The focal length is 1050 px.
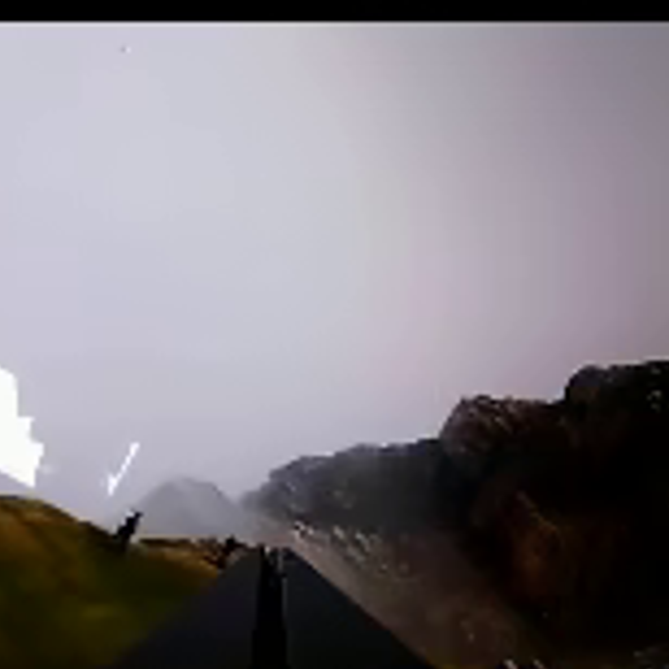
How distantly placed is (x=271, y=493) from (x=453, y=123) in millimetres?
149

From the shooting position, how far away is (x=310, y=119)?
1.220 ft

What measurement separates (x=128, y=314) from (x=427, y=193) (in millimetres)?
116

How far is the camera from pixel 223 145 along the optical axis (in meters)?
0.37

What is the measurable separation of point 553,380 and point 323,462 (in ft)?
0.30

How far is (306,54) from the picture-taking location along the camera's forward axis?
1.210ft

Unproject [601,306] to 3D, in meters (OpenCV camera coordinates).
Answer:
(0.100, -0.010, 0.402)

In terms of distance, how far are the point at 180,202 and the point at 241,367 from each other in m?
0.06

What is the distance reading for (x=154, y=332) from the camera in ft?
1.21

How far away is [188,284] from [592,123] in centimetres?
15.8

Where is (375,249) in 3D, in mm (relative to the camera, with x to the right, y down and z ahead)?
(15, -30, 382)

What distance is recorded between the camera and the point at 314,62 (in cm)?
37.0

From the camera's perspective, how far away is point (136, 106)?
35.9 cm

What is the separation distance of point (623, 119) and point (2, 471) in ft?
0.85

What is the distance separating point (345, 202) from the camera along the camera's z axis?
37.8cm

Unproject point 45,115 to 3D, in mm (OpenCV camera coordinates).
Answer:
(-98, -74, 353)

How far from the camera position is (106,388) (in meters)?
0.37

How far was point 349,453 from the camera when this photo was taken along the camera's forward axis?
38.7 cm
